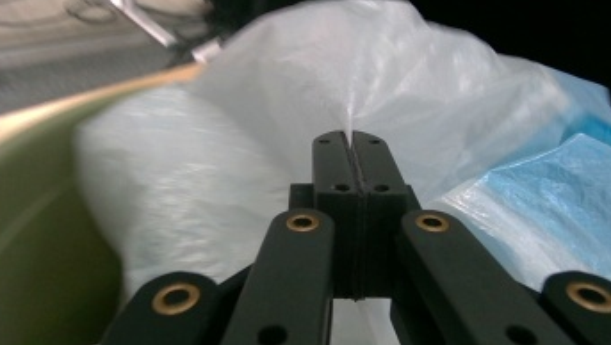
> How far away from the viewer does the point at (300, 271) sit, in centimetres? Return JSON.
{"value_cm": 6.5}
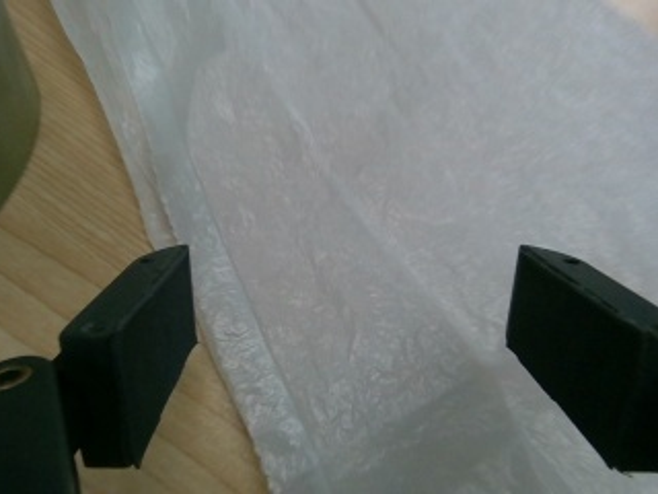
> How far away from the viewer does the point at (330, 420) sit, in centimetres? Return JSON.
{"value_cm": 11.0}
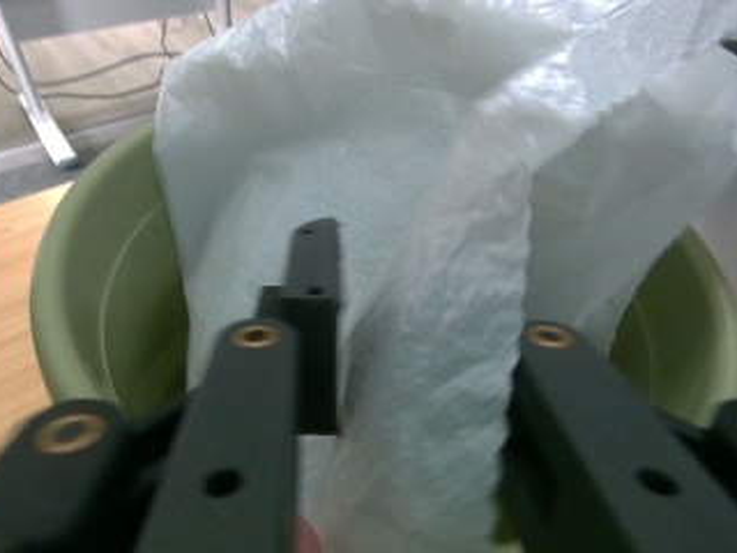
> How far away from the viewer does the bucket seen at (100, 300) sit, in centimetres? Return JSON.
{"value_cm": 16.2}
